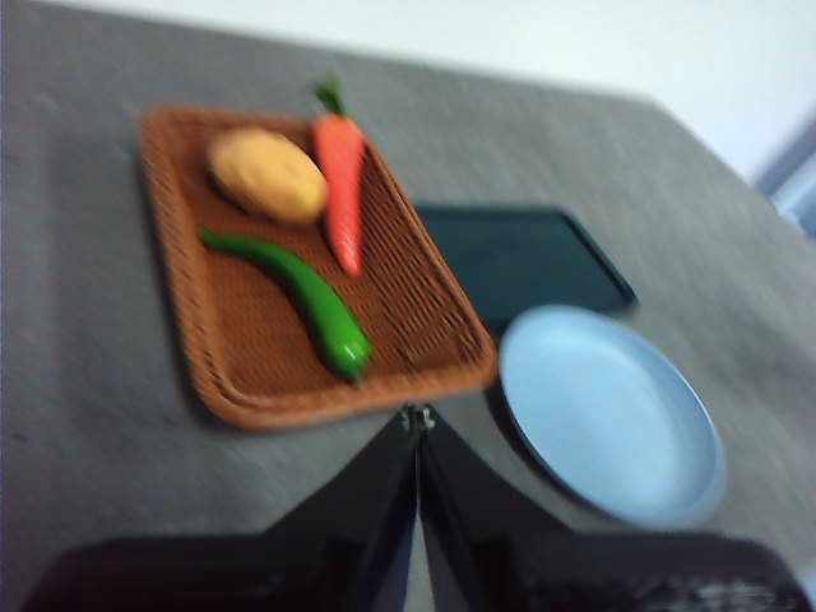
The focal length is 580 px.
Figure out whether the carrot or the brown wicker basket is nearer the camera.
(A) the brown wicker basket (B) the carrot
A
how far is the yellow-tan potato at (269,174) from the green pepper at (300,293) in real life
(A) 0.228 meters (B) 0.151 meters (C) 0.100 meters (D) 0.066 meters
C
